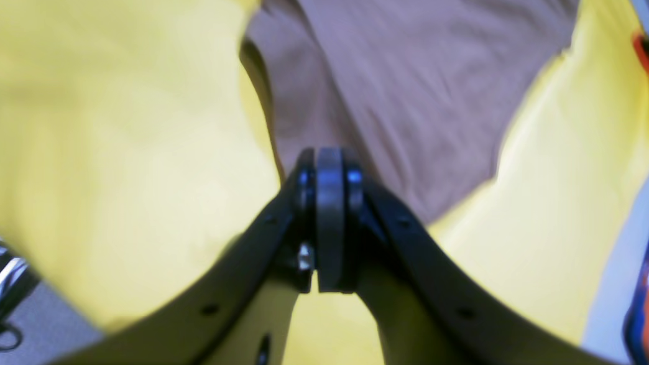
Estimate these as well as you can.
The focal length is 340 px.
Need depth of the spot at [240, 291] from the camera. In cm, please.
6.3
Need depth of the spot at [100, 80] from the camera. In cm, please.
17.9
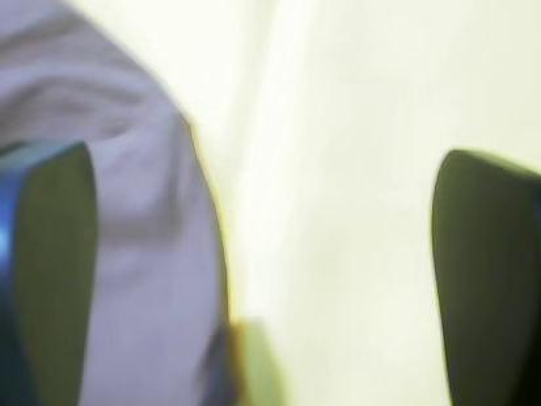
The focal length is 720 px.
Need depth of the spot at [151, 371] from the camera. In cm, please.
22.0
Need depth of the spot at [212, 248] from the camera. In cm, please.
23.7
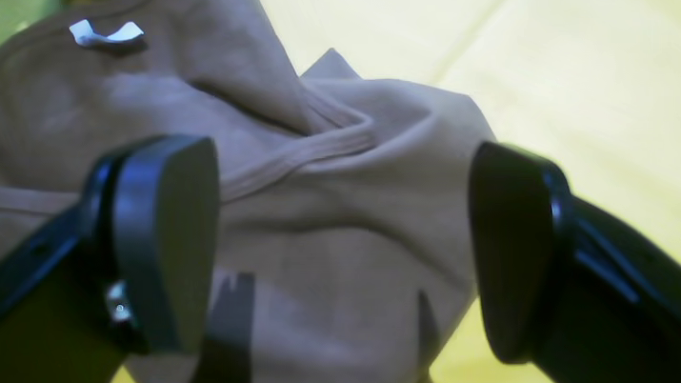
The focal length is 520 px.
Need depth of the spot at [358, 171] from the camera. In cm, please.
20.0
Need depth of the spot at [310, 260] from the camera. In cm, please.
20.0
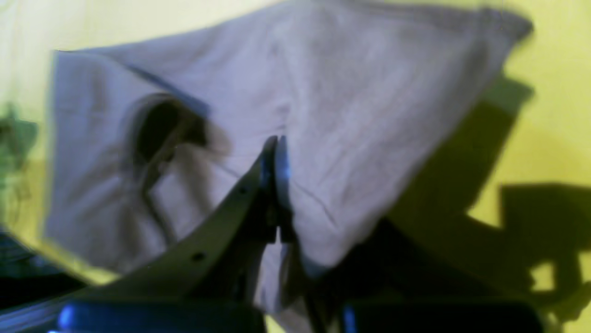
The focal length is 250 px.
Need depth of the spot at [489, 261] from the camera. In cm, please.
13.3
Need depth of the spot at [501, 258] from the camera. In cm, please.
13.2
